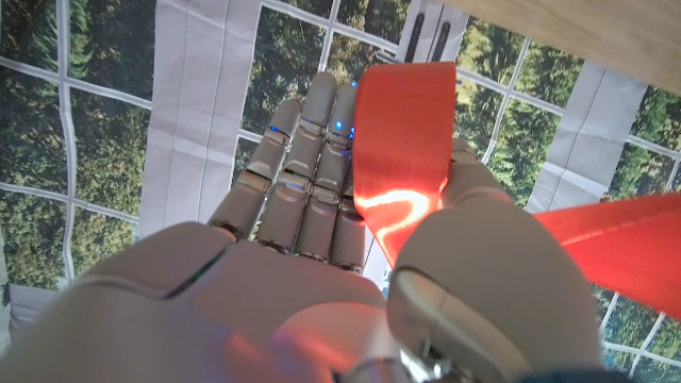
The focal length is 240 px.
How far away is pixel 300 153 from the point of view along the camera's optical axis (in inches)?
4.60

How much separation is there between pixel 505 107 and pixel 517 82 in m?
0.043

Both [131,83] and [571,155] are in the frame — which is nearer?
[131,83]

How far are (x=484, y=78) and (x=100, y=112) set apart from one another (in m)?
0.666

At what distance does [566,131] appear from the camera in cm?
44.6

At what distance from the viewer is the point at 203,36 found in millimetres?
386

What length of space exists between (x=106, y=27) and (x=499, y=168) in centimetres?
70.2

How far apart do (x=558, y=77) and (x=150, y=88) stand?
71.3cm

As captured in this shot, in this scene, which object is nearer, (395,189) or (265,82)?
(395,189)

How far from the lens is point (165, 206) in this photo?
446 mm

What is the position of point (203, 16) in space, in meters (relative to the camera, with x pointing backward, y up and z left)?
(-0.380, 0.272, 0.226)

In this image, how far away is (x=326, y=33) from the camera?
1.284 feet

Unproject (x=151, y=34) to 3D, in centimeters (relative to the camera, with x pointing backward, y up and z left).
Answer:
(-38.2, 24.6, 31.2)

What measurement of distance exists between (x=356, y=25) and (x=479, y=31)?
208 mm

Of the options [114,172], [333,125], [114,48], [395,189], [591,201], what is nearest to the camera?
[395,189]

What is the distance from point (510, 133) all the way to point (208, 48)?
21.56 inches

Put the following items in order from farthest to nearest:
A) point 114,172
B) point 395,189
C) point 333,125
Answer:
point 114,172
point 333,125
point 395,189

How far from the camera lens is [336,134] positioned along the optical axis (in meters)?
0.122

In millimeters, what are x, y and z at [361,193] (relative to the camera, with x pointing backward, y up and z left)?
(-108, 3, -8)

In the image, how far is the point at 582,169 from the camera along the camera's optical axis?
18.24 inches

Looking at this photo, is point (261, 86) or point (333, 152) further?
point (261, 86)

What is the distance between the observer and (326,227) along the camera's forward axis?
11.0 centimetres

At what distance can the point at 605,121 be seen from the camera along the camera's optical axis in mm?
448
